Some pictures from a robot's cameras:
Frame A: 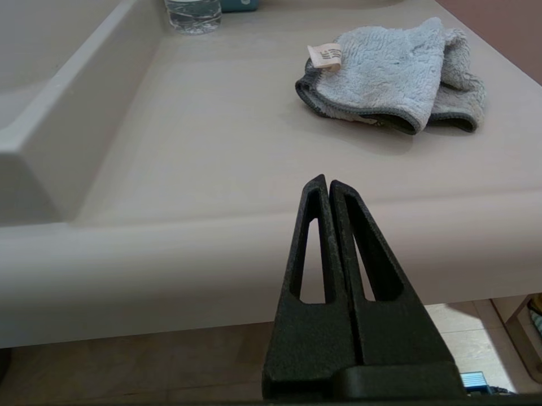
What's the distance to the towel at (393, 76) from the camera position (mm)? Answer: Around 256 millimeters.
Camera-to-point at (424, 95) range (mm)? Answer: Around 246 millimeters.
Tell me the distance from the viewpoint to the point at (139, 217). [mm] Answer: Around 229 millimeters.
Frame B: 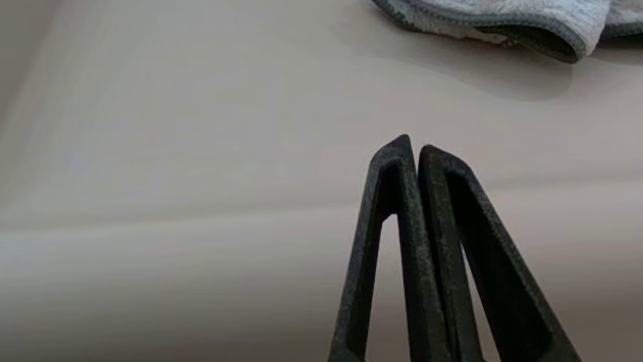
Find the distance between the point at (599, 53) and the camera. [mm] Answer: Around 275 millimeters.
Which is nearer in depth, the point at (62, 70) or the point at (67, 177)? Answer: The point at (67, 177).
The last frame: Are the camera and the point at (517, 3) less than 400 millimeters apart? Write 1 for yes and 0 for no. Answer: 1
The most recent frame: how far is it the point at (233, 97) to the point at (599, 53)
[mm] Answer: Around 157 millimeters.
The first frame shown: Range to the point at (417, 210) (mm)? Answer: Around 209 millimeters.
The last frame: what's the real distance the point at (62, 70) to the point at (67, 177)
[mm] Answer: Around 71 millimeters.
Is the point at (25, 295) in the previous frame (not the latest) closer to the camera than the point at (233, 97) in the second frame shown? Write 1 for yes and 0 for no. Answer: 1
